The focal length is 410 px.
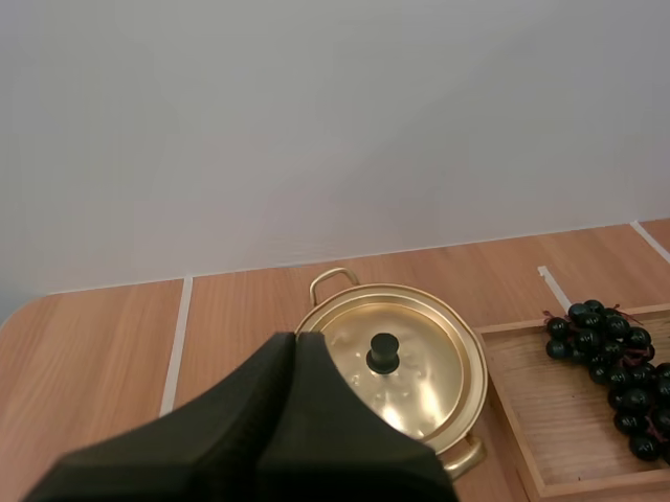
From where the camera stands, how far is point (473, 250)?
0.54 m

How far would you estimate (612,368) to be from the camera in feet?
1.18

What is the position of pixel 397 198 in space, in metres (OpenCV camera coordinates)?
(0.065, -0.061, 0.484)

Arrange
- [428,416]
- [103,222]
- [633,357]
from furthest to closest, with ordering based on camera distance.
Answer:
[103,222]
[633,357]
[428,416]

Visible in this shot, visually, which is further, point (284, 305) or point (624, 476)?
point (284, 305)

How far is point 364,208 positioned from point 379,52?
0.586 feet

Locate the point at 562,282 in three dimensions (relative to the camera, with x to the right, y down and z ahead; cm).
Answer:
(26.9, 4.0, 49.5)

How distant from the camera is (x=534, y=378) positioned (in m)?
0.40

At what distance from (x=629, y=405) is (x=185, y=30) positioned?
488 mm

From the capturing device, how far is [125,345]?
0.46 meters

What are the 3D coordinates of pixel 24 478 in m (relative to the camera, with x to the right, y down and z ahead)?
(-0.285, 0.206, 0.364)

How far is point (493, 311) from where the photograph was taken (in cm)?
47.0

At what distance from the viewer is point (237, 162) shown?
1.391ft

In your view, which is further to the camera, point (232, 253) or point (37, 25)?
point (232, 253)

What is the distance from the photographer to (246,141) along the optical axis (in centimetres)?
40.9

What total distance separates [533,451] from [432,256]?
0.26 metres

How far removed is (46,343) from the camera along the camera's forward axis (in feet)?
1.53

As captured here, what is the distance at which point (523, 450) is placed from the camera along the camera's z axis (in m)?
0.34

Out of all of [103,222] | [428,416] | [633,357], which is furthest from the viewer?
[103,222]

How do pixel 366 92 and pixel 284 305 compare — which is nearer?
pixel 366 92

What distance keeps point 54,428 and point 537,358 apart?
48.6cm

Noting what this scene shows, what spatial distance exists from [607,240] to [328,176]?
15.36 inches

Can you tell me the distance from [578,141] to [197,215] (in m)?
0.44
